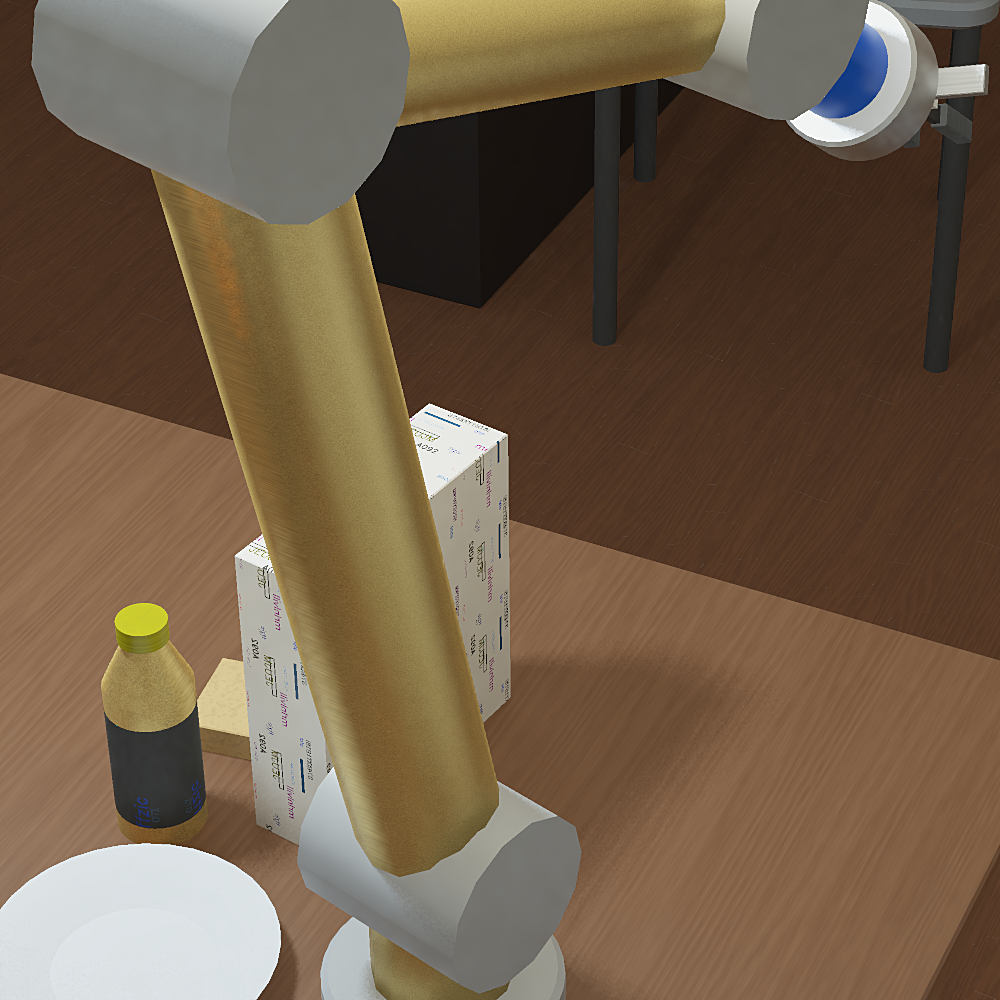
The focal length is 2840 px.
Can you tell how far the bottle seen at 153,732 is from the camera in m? Estimated at 1.62 m.
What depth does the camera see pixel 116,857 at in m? The depth is 1.64 m.
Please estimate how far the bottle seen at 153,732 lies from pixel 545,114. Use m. The distance is about 1.85 m.
